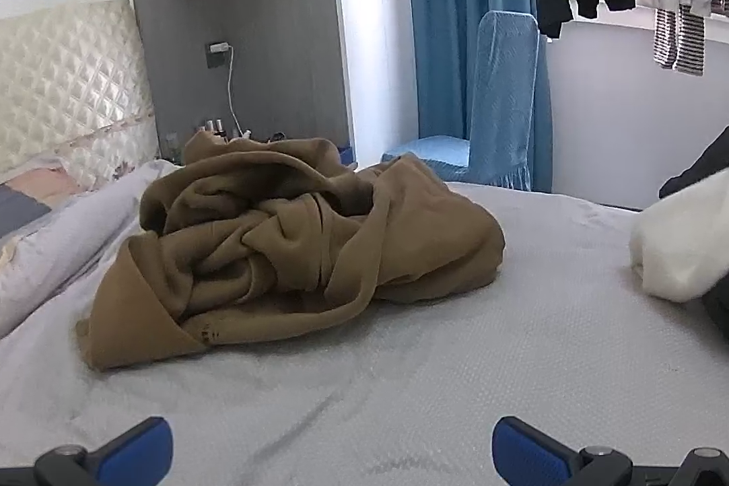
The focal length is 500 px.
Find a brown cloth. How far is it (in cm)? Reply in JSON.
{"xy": [263, 242], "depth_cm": 50.7}
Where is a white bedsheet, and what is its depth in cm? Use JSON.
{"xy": [349, 439], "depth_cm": 37.8}
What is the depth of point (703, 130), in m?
1.593
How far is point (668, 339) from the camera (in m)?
0.404
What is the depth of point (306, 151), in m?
0.577
